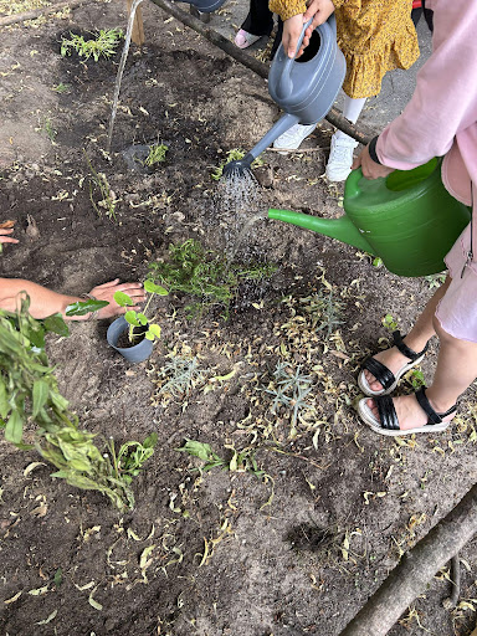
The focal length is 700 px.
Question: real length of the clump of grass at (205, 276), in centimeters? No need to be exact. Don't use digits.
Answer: Thirty-four centimetres

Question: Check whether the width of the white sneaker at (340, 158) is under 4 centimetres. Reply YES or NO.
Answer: NO

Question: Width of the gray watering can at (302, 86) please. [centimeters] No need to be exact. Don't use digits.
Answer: Twenty centimetres

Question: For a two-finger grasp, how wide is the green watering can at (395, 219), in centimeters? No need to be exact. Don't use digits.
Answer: Twenty-two centimetres

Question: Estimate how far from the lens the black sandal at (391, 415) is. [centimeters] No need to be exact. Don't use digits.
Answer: One hundred seventy-two centimetres

